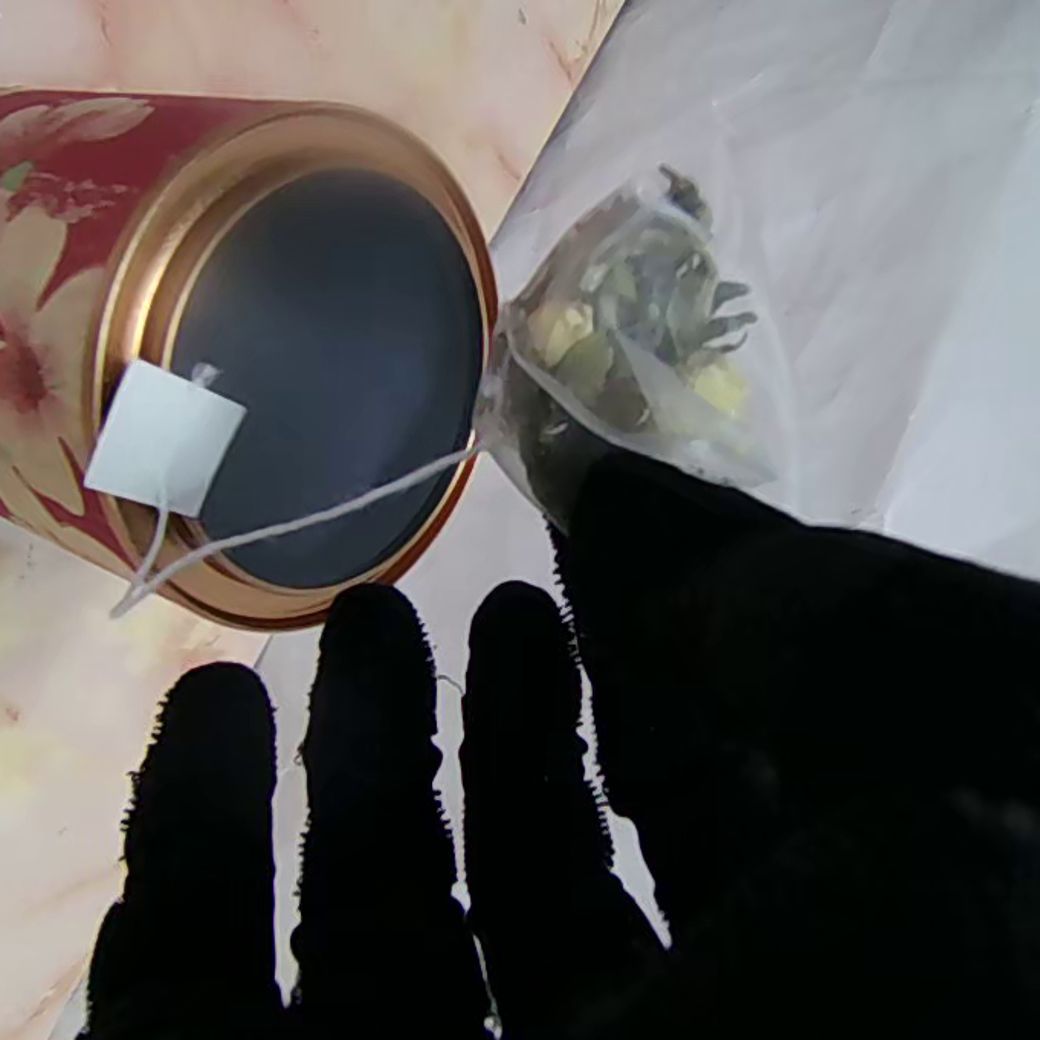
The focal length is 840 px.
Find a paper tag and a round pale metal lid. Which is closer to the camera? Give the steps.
Paper tag: pixel (173, 422), depth: about 13.0 cm
Round pale metal lid: pixel (335, 303), depth: about 15.3 cm
Compare the depths: 13.0 < 15.3
Closer: paper tag
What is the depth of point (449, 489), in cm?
20.1
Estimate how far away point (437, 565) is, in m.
0.388
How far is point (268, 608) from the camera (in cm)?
16.1
